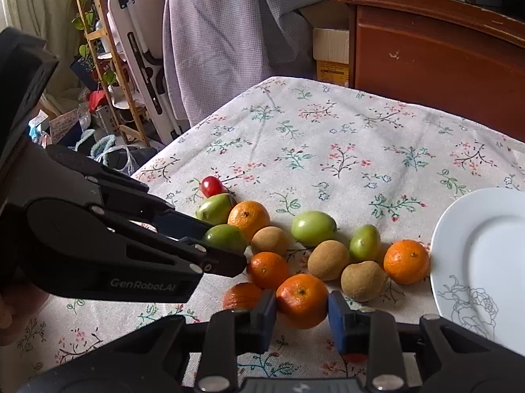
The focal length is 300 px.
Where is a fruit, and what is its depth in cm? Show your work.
Position in the image: (303, 294)
Endpoints: (302, 274), (302, 329)
Size in the image = 329 - 274 = 55 px
Physical size ≈ 2.8 cm
Depth = focal length * physical size / size in the image = 300 * 2.8 / 55 = 15.3 cm
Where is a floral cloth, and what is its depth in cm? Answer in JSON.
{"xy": [294, 146], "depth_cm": 32.4}
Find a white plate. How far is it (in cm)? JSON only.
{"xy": [517, 275], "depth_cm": 19.7}
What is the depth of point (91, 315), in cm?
19.6
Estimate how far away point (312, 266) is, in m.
0.21
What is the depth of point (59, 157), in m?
0.13
